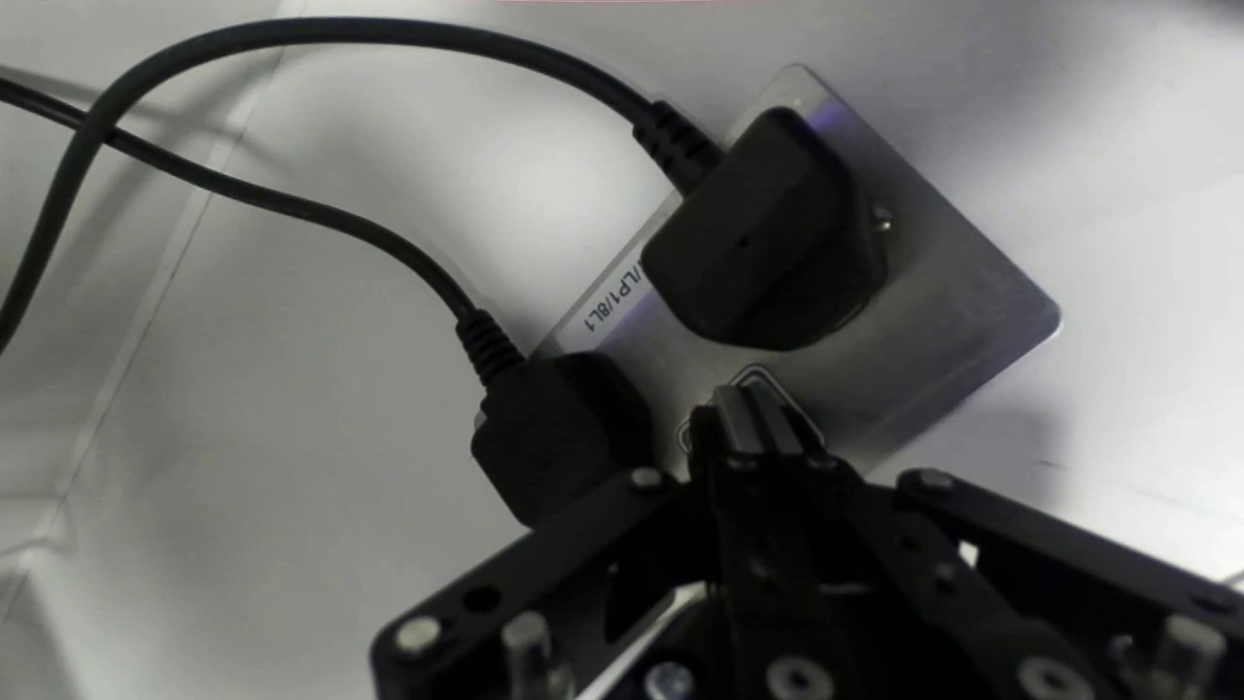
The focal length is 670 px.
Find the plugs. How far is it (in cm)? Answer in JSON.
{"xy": [768, 232], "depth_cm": 14.2}
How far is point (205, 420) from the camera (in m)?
0.306
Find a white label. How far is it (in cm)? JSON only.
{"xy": [615, 302], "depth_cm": 19.2}
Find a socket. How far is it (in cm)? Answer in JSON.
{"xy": [914, 339], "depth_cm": 15.4}
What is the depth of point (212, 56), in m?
0.192
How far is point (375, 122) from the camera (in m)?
0.230
